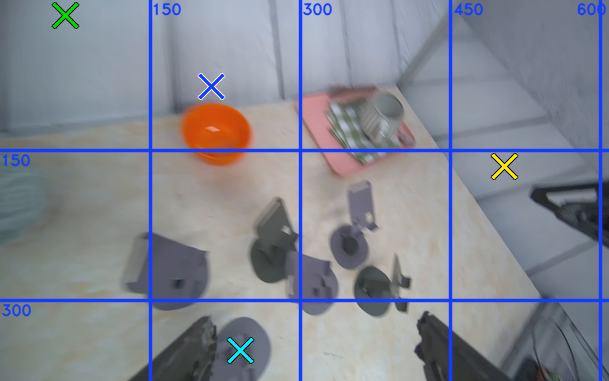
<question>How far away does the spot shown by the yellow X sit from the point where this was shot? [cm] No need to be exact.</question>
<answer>57 cm</answer>
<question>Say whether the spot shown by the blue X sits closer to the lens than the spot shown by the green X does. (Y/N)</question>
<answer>N</answer>
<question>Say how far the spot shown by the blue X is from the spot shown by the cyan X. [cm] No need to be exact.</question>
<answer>44 cm</answer>
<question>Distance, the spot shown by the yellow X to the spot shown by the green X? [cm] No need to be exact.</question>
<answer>87 cm</answer>
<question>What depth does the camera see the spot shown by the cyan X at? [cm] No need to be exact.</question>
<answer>30 cm</answer>
